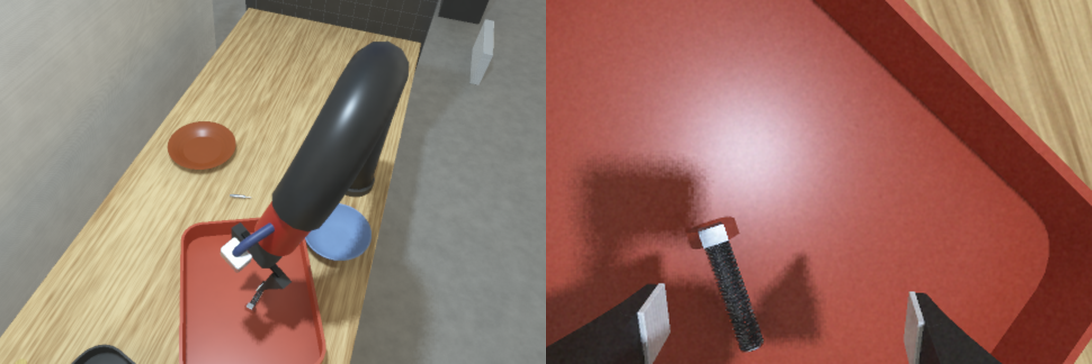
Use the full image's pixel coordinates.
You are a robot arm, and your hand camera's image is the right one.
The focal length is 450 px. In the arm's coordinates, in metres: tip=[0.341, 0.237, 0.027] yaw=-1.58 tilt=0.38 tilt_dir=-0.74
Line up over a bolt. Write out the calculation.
Bolt: at (728, 277)
Where the gripper would land: (751, 250)
Error right in the image ≈ -0.012 m
Error up in the image ≈ -0.010 m
Image right, in the arm's axes = (cos(yaw), sin(yaw)) = (cos(-1.58), sin(-1.58)) = (-0.009, -1.000)
Image up, in the arm's axes = (-sin(yaw), cos(yaw)) = (1.000, -0.009)
Move = error right × image right + error up × image up = -0.012 × (-0.009, -1.000) + (-0.010) × (1.000, -0.009) = (-0.010, 0.012) m
New position = tip + move = (0.341, 0.237) + (-0.010, 0.012) = (0.331, 0.249) m
Length of the move = √((-0.010)² + 0.012²) = 0.016 m
Lined up already (within 0.02 m)? 0.016 < 0.02, so yes
